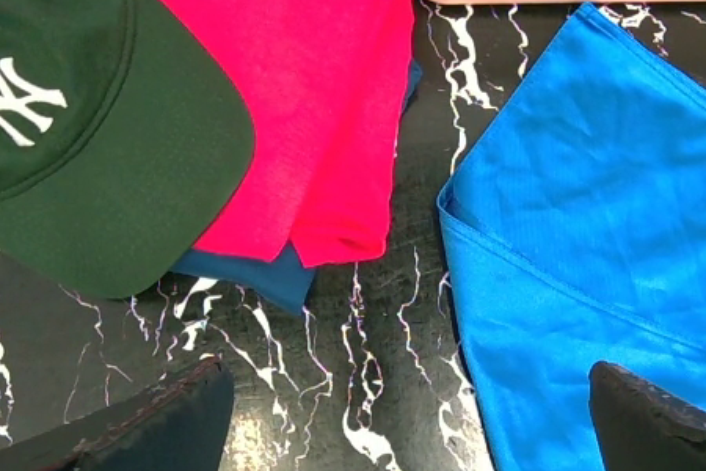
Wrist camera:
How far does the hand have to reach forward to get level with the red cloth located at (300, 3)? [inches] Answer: Still 10.4 inches.
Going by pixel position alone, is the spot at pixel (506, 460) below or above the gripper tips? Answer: In the shot, the spot at pixel (506, 460) is below the gripper tips.
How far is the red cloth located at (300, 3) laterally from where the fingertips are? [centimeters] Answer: My estimate is 6.9 centimeters to the left.
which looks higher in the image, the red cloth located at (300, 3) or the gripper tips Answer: The red cloth located at (300, 3) is higher in the image.
